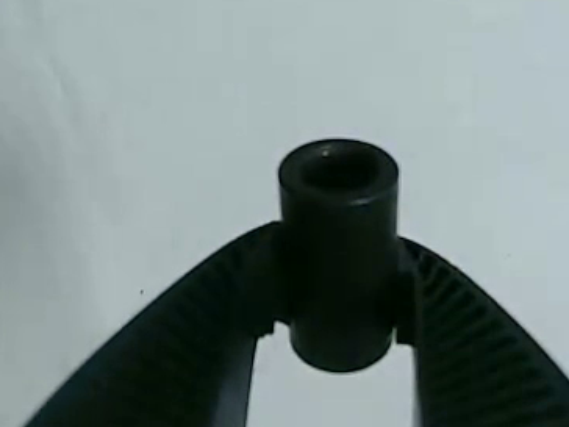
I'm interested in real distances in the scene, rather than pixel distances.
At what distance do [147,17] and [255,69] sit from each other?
4.3 cm

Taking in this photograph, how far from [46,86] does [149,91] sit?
35 millimetres

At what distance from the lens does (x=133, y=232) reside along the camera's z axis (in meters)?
0.26

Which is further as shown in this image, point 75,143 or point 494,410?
point 75,143

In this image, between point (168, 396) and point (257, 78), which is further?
point (257, 78)

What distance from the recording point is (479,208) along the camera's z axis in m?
0.27

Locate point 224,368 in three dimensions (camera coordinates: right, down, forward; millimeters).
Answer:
(-8, 21, 101)

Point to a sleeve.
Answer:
(339,190)

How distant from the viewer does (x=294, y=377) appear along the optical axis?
265 mm

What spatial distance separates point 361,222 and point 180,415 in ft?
0.14

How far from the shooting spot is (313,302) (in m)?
0.13

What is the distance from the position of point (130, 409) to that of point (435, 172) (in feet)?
0.64

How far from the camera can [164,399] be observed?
9.5 cm

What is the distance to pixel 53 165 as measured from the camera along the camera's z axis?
0.26 metres

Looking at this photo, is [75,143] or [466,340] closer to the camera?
[466,340]

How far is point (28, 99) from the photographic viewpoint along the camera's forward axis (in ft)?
0.85

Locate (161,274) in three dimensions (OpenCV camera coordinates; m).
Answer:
(-0.043, 0.021, 0.262)

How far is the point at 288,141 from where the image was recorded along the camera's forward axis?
0.26 m
